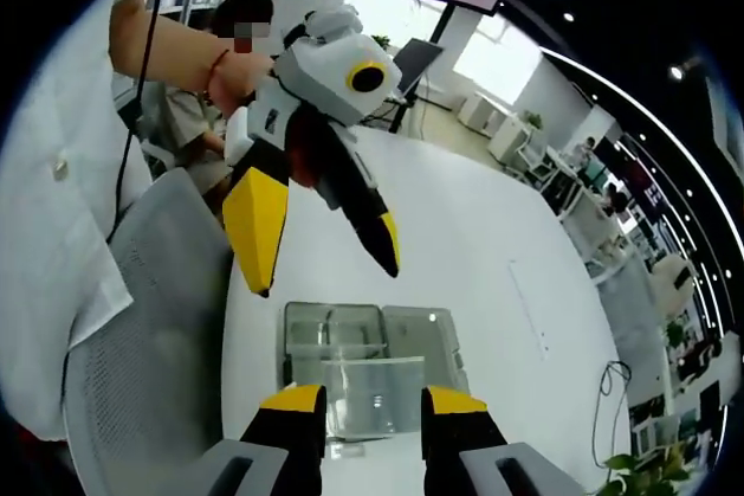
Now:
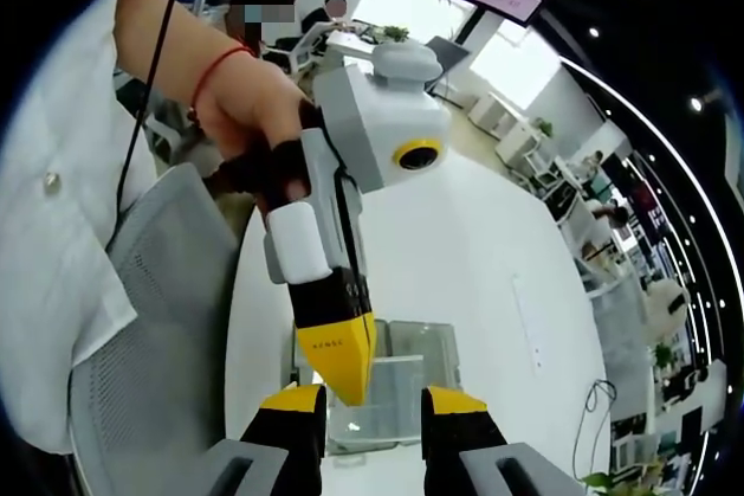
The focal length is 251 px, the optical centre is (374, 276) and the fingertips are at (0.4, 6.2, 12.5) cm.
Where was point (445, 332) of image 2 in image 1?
[442, 317]
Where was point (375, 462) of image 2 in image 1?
[376, 452]
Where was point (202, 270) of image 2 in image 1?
[197, 271]
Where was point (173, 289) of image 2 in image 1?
[169, 288]
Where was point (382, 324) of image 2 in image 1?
[374, 310]
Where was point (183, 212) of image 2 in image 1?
[177, 213]
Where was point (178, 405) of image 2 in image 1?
[172, 401]
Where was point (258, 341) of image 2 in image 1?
[253, 339]
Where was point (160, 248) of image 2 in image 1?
[156, 246]
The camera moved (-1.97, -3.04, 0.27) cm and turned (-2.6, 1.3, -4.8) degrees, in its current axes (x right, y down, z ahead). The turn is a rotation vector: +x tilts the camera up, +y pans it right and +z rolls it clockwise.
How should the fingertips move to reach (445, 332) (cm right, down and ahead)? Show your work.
Match in image 1: (442, 317)
Lens distortion: small
Corrected for the turn = (442, 317) rotated by (2.6, -1.3, 4.8) degrees = (432, 310)
Shift in y = 310 - 332 = -22 px
Pixels from centre = 310 - 276 = 34 px
Depth = (focal length * move down - pixels from centre * move ahead) / shift = (251 * (-3.04) - 34 * 0.27) / (-22) = (-763.04 - 9.18) / (-22) = -772.22 / (-22) = 35.1 cm
Right of the camera: about 10.3 cm
Down from the camera: about 8.2 cm
Offset = (right, down, depth) - fingertips = (10.3, 8.2, 35.1) - (0.4, 6.2, 12.5) = (9.9, 2.0, 22.6) cm
Between the fingers? no
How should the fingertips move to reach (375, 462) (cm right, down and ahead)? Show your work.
Match in image 1: (376, 452)
Lens distortion: too large to triangulate
Estimated depth: about 25.6 cm
Right of the camera: about 0.1 cm
Down from the camera: about 23.7 cm
Offset = (right, down, depth) - fingertips = (0.1, 23.7, 25.6) - (0.4, 6.2, 12.5) = (-0.3, 17.5, 13.1) cm
Between the fingers? no
